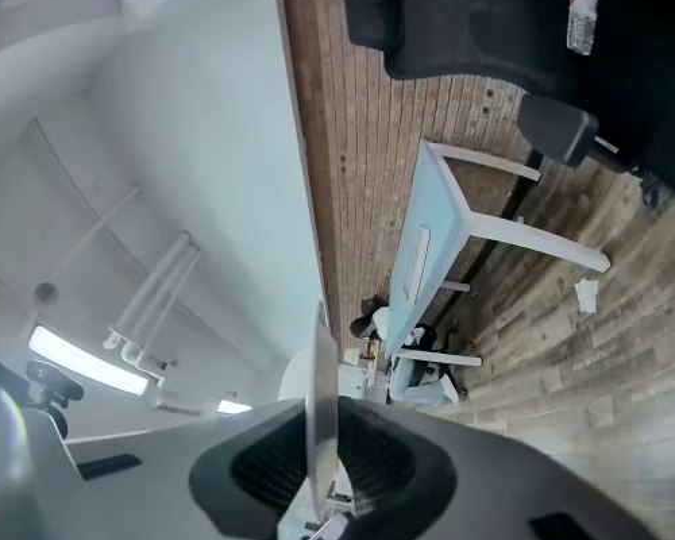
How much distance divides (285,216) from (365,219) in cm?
59.6

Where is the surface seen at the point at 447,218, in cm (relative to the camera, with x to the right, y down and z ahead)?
(33.0, -16.2, 57.7)

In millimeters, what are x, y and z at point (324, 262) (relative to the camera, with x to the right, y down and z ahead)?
(-125, -74, 1991)

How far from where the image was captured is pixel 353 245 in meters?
1.758

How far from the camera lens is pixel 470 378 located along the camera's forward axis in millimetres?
1352

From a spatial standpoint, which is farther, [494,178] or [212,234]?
[212,234]

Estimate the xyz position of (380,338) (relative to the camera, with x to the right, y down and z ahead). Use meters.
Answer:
(0.469, 0.736, 2.113)

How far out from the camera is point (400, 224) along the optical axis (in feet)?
4.924

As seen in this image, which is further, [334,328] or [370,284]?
[334,328]

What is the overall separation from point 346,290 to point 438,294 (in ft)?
3.206

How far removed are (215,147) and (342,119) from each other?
819 mm

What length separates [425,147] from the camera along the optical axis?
0.921m

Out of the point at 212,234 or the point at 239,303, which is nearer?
the point at 212,234

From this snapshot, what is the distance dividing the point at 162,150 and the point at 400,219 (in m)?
1.856

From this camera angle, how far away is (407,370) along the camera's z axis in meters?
1.552

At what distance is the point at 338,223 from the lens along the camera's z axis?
5.310ft

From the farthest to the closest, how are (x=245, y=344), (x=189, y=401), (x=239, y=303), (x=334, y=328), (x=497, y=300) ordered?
(x=245, y=344)
(x=334, y=328)
(x=239, y=303)
(x=189, y=401)
(x=497, y=300)

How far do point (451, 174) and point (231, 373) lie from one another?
403.3 cm

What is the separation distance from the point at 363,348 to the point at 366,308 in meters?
0.608

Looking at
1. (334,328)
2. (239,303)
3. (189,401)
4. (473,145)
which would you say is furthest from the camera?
(334,328)

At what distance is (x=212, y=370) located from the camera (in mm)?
2666

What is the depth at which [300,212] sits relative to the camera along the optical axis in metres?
1.442

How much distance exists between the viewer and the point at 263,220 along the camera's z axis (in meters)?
1.555
